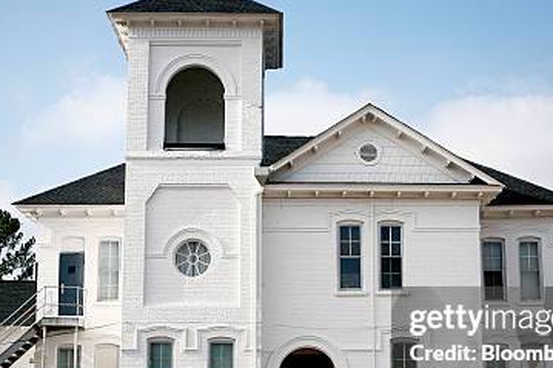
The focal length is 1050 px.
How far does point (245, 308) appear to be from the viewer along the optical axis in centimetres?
2895

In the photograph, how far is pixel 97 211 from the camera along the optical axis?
32538 mm

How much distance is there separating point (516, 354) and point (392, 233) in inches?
217

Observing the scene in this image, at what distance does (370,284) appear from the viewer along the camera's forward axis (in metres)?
29.2

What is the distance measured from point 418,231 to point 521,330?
4.83m

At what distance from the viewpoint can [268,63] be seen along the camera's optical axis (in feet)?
111

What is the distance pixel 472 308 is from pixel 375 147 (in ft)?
17.5

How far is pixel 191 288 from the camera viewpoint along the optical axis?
96.0ft

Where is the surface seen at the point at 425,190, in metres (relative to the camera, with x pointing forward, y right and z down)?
(29.10, 4.15, 0.17)

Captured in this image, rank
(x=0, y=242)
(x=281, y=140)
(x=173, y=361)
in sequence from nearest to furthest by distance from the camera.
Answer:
1. (x=173, y=361)
2. (x=281, y=140)
3. (x=0, y=242)

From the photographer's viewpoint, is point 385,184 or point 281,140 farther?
point 281,140

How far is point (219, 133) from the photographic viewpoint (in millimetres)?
32344

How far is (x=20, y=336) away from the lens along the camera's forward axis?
34951 millimetres

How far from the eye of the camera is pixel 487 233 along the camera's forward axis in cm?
3210

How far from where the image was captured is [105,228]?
32604 mm

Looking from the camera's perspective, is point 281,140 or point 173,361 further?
point 281,140

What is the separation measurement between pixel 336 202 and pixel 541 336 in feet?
25.2

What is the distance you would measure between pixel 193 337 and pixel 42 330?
18.8 feet

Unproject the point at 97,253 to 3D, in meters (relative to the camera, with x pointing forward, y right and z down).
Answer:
(32.48, -5.50, 2.14)

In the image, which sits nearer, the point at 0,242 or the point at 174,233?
the point at 174,233

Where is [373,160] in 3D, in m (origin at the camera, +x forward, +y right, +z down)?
(29.60, 2.74, -0.65)

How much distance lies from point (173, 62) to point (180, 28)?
1016mm

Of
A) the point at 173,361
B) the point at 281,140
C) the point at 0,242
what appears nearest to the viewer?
the point at 173,361
